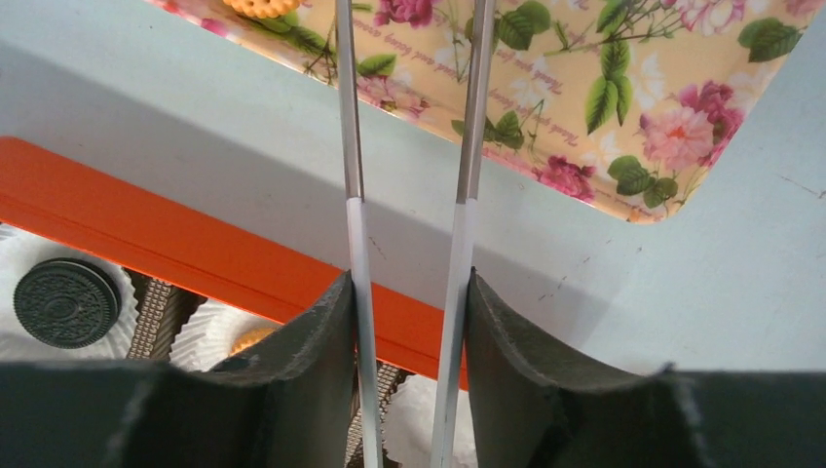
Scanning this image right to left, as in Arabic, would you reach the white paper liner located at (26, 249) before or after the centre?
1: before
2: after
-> 2
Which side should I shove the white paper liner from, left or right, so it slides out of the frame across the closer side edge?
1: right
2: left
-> 1
